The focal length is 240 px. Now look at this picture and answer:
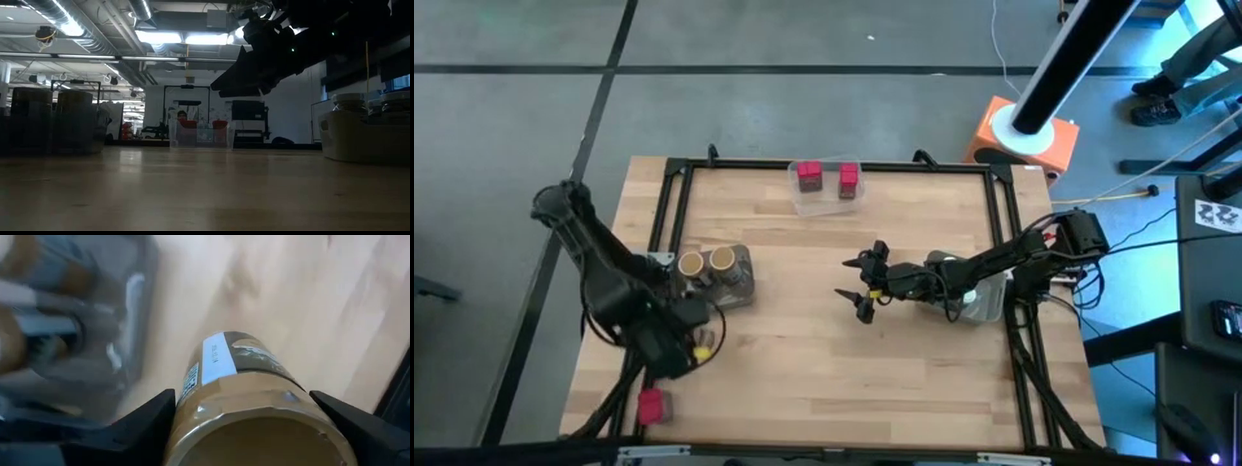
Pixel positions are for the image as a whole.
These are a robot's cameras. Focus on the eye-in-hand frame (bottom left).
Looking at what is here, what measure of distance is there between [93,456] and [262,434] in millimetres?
43

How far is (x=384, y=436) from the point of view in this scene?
61mm

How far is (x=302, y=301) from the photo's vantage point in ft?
0.873

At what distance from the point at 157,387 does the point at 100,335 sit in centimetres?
8.3

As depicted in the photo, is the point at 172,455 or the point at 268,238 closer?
the point at 172,455

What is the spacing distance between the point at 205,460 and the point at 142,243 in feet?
0.812

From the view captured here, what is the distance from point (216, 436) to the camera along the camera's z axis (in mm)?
65

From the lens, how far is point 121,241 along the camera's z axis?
0.254 m

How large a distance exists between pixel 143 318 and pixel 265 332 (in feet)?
0.448

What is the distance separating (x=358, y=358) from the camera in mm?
274

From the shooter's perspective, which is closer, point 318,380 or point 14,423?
point 14,423

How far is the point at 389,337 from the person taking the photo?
271 millimetres

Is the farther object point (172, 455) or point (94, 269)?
point (94, 269)

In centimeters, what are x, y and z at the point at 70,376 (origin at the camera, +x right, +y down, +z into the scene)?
(-14.0, 2.8, 25.2)

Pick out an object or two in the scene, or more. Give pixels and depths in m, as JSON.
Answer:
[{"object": "tan-brown cylinder", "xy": [250, 418], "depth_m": 0.062}]

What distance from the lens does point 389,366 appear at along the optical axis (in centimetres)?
27.5

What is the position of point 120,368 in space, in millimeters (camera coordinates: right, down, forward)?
(-95, 20, 270)

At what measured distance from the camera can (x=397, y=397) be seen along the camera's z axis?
0.901ft
